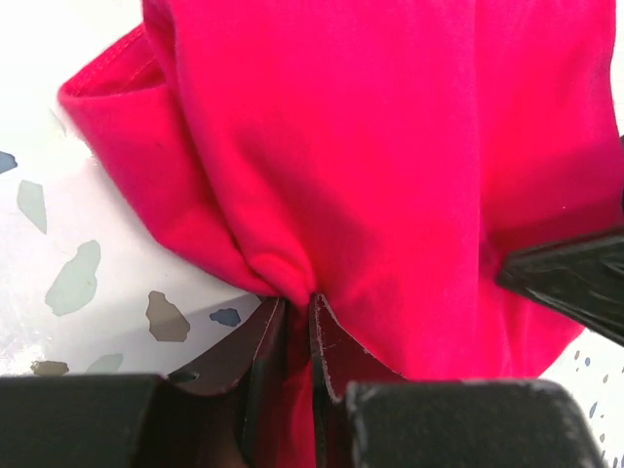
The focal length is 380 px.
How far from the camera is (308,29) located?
10.9 cm

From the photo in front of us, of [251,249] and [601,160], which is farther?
[601,160]

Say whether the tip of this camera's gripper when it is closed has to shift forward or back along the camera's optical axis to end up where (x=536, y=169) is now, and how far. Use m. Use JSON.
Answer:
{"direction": "forward", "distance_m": 0.027}

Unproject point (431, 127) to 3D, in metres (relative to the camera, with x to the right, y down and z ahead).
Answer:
(0.040, -0.039, 0.135)

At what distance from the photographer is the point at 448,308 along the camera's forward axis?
14.6 cm

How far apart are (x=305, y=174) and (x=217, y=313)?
6.2cm

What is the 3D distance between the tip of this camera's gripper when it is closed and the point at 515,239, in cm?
10.8

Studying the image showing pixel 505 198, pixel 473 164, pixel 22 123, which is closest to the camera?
pixel 22 123

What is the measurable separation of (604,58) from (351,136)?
0.483 feet

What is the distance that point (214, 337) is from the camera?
0.460ft

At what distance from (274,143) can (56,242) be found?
0.071m

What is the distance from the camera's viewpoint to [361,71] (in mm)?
120

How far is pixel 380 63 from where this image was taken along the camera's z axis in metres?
0.123

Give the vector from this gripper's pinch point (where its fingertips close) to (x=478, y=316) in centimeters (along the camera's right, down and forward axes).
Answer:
(8.1, 1.2, 2.4)

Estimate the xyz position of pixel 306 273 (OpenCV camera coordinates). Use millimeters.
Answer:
(-4, 13, 132)

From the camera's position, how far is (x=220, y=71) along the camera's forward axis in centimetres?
10.6

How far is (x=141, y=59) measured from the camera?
112 millimetres

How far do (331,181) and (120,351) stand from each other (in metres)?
0.089

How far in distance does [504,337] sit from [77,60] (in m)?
0.201

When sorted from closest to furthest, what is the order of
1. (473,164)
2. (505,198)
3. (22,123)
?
(22,123) < (473,164) < (505,198)

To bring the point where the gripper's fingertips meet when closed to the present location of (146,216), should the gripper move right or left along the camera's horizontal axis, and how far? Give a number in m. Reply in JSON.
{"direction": "left", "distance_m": 0.044}

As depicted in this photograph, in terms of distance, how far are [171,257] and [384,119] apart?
8.6 cm

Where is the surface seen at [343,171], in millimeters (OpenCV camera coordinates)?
(8, -21, 122)

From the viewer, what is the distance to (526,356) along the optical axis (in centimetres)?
19.4

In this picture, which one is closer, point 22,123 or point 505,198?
point 22,123

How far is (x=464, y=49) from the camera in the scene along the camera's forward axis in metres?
0.136

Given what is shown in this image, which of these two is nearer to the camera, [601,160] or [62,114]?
[62,114]
